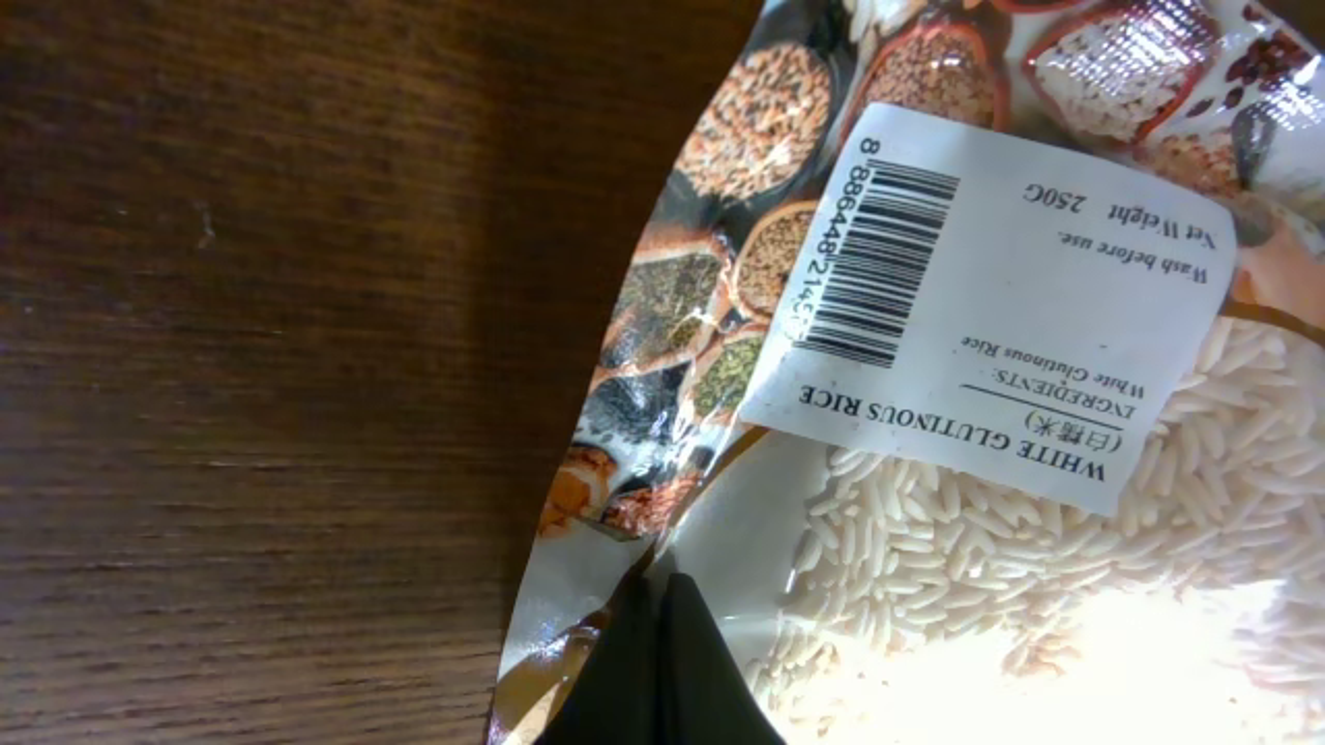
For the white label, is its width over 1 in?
Yes
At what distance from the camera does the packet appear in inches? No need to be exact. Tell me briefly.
About 3 in from the camera.
